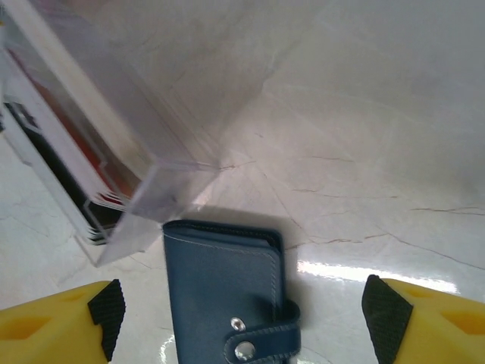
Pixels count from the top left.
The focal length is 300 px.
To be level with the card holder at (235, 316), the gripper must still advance 4.9 cm.
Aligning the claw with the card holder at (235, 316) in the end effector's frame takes 0.4 cm to the left and 6.9 cm down.
